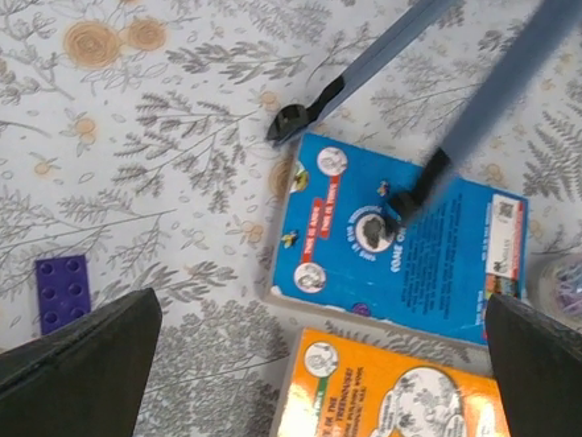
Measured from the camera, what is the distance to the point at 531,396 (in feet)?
0.366

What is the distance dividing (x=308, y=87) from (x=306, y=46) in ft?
0.123

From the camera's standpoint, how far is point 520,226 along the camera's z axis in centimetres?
45.0

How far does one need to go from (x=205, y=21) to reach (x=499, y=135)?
268mm

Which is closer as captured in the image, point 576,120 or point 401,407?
point 401,407

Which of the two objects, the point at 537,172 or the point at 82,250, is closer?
the point at 82,250

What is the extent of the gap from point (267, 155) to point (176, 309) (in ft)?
0.444

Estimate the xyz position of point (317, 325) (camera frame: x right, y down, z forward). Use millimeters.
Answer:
(20, 78, 413)

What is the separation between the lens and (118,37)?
0.441 meters

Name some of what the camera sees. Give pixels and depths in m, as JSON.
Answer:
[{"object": "blue book", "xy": [409, 244], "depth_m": 0.424}, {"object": "purple brick", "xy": [64, 293], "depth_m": 0.376}]

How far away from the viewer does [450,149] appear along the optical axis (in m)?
0.273

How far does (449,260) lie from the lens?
42.7 centimetres

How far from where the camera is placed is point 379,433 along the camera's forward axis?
359mm

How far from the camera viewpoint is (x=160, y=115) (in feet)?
1.418

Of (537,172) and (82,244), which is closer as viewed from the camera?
(82,244)

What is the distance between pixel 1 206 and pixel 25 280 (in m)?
0.053

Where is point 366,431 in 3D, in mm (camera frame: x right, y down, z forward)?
(49, 137, 358)

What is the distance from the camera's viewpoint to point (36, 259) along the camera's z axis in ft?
1.271
